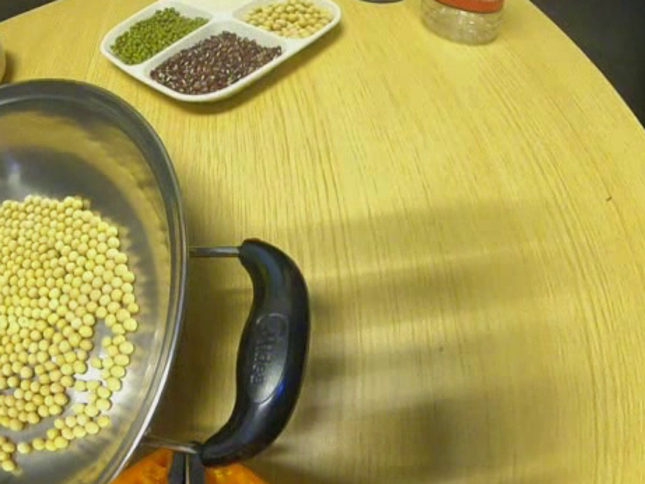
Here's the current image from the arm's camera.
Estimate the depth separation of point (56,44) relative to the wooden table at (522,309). 14.7 centimetres
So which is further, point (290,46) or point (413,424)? Point (290,46)
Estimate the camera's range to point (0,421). 16.1 centimetres
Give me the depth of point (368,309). 19.6 centimetres
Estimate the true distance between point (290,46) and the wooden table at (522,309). 21.9 centimetres
